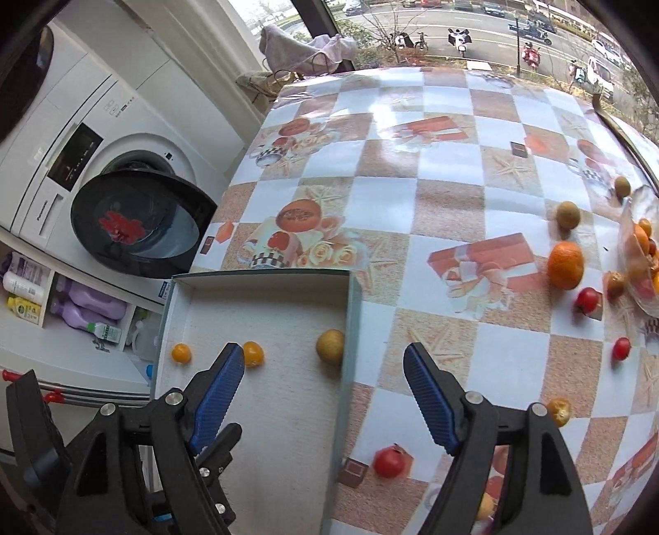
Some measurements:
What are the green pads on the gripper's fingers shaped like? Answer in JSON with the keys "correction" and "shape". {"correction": "The pads are blue, not green", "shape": "long and narrow"}
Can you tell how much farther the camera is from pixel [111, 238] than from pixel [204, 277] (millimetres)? 261 millimetres
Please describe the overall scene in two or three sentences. A robot with two black gripper arms with blue pads is working over a table covered with a checked, patterned tablecloth, with small fruits and tomatoes scattered on it and a shallow tray at its edge. A white front-loading washing machine stands to the left above a shelf of bottles. Through the window at the top, a street with parked motorbikes and cars is visible.
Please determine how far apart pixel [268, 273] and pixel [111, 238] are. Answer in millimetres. 614 millimetres
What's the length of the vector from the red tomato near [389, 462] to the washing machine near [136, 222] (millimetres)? 672 millimetres
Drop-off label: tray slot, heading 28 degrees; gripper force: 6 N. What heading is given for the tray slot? The heading given for the tray slot is 28 degrees.
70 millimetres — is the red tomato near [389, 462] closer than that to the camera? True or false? False
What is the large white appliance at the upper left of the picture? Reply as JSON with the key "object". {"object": "washing machine"}
